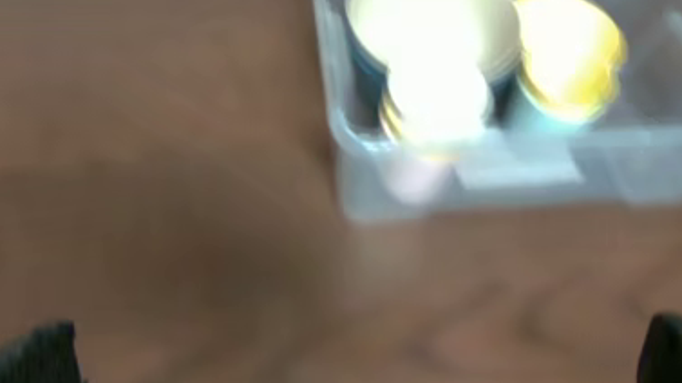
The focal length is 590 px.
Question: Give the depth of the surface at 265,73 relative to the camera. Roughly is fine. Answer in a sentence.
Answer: The surface at 265,73 is at a depth of 61cm.

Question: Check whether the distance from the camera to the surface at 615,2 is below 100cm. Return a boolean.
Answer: True

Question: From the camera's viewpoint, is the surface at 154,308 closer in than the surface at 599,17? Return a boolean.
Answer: True

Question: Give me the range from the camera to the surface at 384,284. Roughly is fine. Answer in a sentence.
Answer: In this image, the depth of the surface at 384,284 is roughly 50cm.

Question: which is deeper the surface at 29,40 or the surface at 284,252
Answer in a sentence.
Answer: For the surface at 29,40 versus the surface at 284,252, the deeper object is the surface at 29,40.

